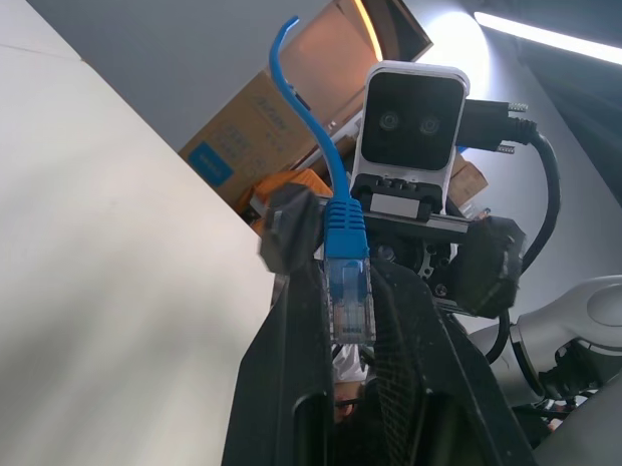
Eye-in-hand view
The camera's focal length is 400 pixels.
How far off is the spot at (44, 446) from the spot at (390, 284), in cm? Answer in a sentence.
The estimated distance from the spot at (44, 446) to the spot at (390, 284) is 19.1 cm.
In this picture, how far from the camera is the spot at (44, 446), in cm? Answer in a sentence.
The spot at (44, 446) appears at a camera distance of 17.9 cm.
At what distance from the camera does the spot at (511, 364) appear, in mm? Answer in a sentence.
Measured from the camera, the spot at (511, 364) is 287 mm away.
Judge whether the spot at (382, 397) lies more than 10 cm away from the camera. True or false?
False
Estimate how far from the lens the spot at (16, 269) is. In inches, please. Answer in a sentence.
The range from the camera to the spot at (16, 269) is 9.1 in.
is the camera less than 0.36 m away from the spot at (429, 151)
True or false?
True
